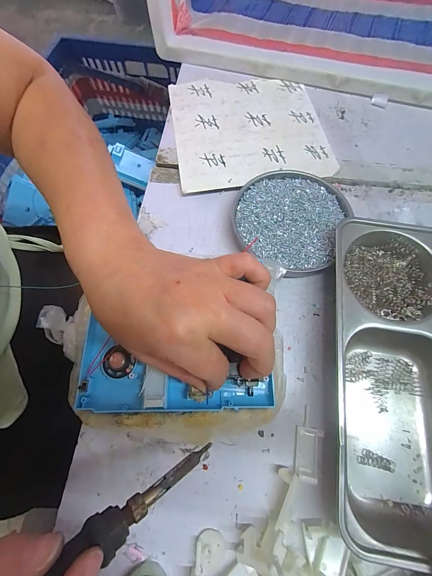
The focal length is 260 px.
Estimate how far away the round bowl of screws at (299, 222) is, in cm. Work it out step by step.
Edge pixels: (232, 215), (352, 215)
Physical size ~ 14.4 cm
Size in pixels = 352 - 232 = 120 px
Depth = focal length * physical size / size in pixels = 260 * 14.4 / 120 = 31.2 cm
